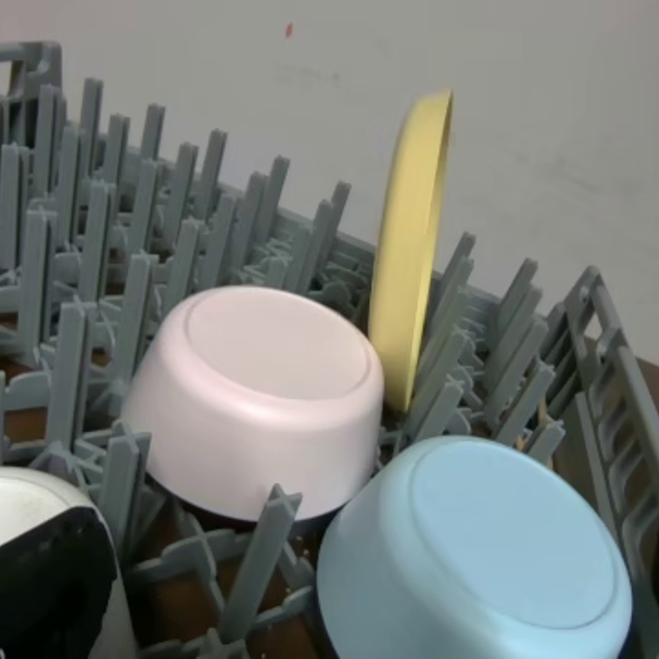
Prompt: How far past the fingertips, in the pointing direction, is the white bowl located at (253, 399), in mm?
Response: 118 millimeters

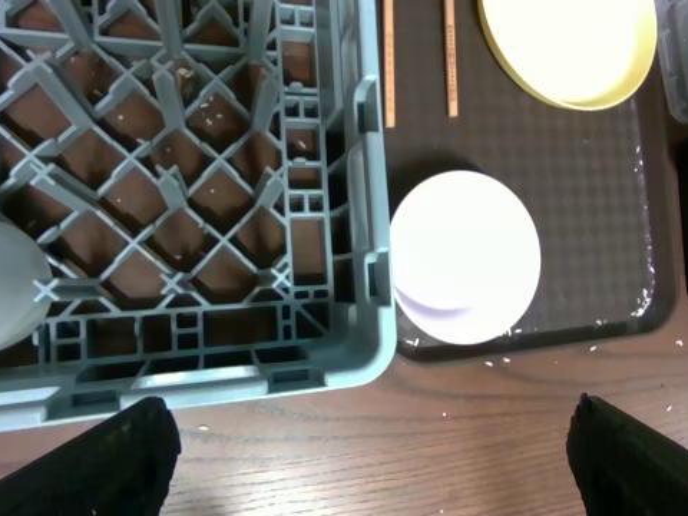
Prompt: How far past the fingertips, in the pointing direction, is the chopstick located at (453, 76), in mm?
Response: 330 millimeters

